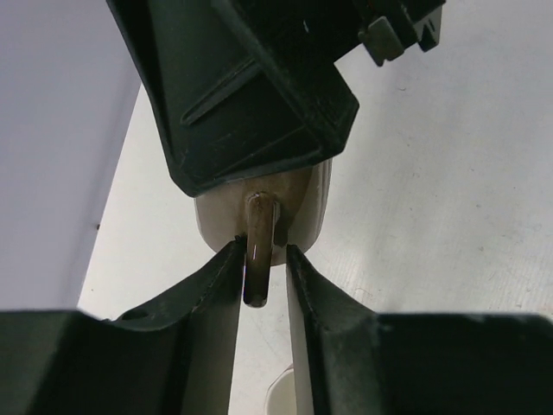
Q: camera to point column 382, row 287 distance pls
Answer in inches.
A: I'd say 14.6 inches.
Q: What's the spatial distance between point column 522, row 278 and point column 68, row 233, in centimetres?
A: It's about 58.6 centimetres.
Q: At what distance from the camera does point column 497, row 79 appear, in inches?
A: Roughly 13.8 inches.
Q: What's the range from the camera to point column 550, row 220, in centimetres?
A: That's 32.2 centimetres.
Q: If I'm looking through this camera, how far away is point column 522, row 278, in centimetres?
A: About 32.5 centimetres from the camera.
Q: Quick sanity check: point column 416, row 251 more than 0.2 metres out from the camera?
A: yep
